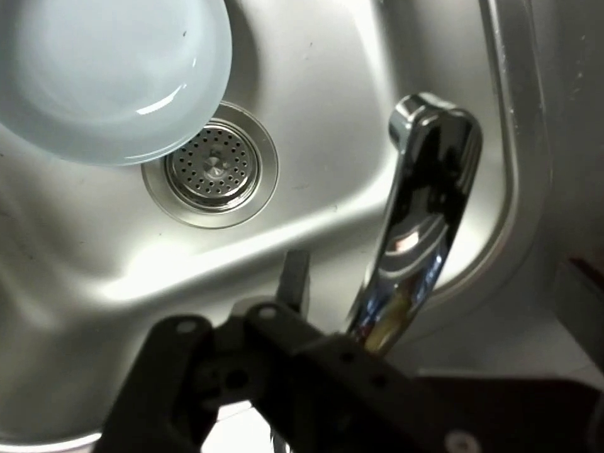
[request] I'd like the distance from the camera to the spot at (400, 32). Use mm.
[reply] 417 mm
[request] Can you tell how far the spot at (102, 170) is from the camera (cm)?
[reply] 42.4 cm
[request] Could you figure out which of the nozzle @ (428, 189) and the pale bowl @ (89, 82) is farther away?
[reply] the pale bowl
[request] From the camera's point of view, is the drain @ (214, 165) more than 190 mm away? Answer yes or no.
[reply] yes
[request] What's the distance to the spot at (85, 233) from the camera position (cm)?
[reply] 43.9 cm
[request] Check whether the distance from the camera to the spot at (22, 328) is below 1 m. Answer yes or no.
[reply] yes
